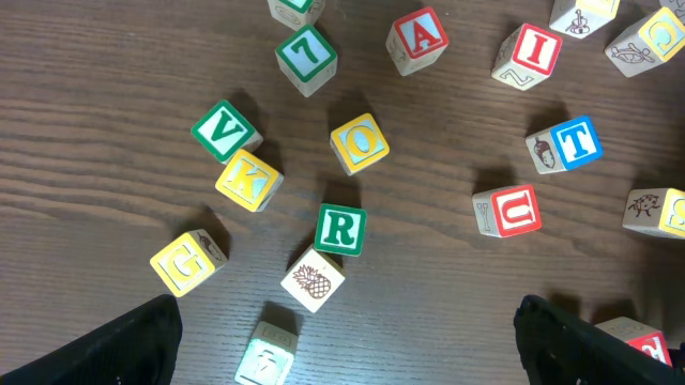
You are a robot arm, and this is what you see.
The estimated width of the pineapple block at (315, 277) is one inch.
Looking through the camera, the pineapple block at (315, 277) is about nine inches away.
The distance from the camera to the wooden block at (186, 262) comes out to eight inches.
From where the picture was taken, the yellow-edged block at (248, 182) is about nine inches away.
